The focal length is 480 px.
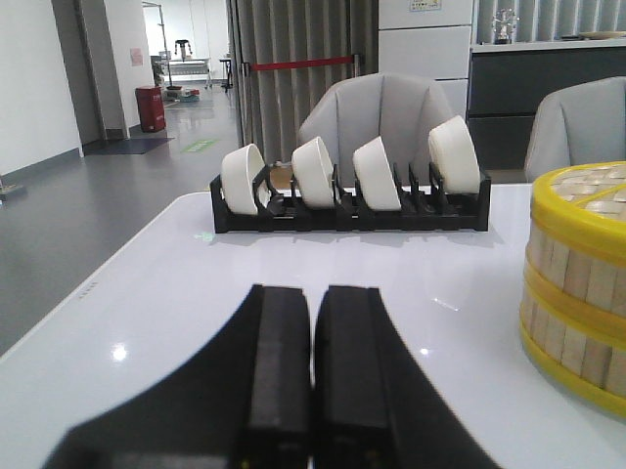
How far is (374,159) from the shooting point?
688mm

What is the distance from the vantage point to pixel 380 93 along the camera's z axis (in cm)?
161.9

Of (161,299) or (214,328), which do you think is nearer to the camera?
(214,328)

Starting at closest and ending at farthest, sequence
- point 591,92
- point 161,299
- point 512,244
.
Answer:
point 161,299 < point 512,244 < point 591,92

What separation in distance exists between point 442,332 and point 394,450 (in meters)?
0.418

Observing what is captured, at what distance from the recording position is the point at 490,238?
26.42 inches

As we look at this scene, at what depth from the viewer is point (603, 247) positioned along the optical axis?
33.1cm

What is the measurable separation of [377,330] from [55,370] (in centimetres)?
43.3

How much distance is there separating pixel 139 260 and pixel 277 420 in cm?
62.9

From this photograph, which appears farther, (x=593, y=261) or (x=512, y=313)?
(x=512, y=313)

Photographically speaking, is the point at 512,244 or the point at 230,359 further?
the point at 512,244

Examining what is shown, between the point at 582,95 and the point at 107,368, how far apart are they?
3.521ft

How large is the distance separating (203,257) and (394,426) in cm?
60.4

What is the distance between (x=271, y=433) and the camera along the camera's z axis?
0.072 meters

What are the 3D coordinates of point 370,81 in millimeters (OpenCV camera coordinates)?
(191, -444, 1625)

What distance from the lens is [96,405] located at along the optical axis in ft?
1.276

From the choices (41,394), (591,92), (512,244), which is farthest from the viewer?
(591,92)

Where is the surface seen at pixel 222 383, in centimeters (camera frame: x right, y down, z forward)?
(-1.5, 2.7, 7.7)

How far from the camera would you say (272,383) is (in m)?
0.081

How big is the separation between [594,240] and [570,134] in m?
0.817

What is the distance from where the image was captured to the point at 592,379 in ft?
1.185

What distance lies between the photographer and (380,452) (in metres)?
0.072

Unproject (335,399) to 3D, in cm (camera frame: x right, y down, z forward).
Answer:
(0.4, 3.0, 7.8)
